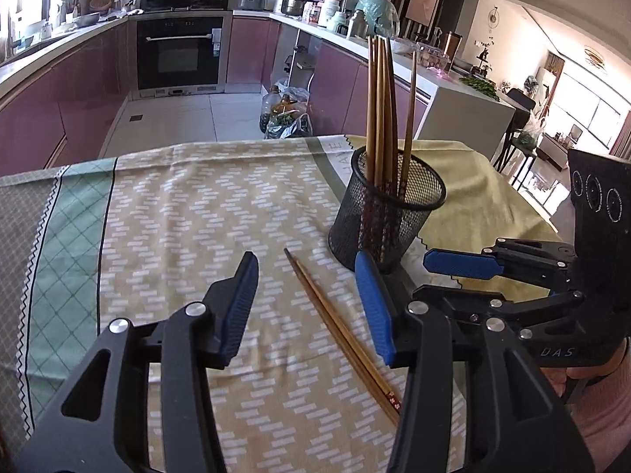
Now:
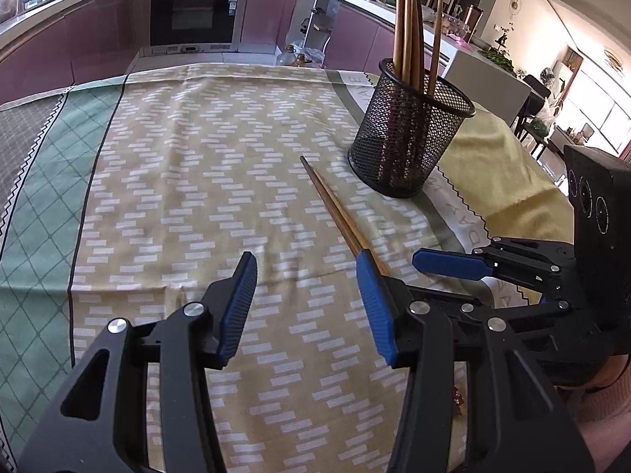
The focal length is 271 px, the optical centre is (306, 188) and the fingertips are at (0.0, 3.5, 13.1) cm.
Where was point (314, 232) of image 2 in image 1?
[299, 322]
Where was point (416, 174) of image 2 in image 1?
[392, 256]
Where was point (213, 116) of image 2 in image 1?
[201, 208]
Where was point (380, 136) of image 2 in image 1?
[359, 214]
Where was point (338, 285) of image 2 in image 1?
[322, 366]
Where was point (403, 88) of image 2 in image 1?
[376, 194]
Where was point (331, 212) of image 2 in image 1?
[313, 301]
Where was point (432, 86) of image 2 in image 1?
[405, 172]
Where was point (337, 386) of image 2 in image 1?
[324, 444]
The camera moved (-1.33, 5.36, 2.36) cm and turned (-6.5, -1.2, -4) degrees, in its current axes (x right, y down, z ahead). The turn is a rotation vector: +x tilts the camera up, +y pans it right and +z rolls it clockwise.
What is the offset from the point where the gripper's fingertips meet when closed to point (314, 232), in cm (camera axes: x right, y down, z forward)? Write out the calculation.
Same point in image 1: (299, 322)
Lens distortion: too large to triangulate
Estimated depth ≈ 18.5 cm
Right of the camera = (x - centre x) * depth / focal length = (314 - 306) * 18.5 / 271 = 0.5 cm
Down from the camera = (y - centre y) * depth / focal length = (232 - 188) * 18.5 / 271 = 3.0 cm
Offset = (right, down, depth) - fingertips = (0.5, 3.0, 18.5) - (0.0, 3.5, 13.1) = (0.5, -0.5, 5.4) cm
If I closed now, would that point be between the fingertips? no
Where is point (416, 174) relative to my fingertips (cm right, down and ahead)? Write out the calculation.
Same point in image 1: (392, 256)
Lens distortion: too large to triangulate
Estimated depth ≈ 21.7 cm
Right of the camera ≈ 9.4 cm
Down from the camera ≈ -1.2 cm
Offset = (right, down, depth) - fingertips = (9.4, -1.2, 21.7) - (0.0, 3.5, 13.1) = (9.4, -4.7, 8.6) cm
If I closed now, would that point be between the fingertips? no
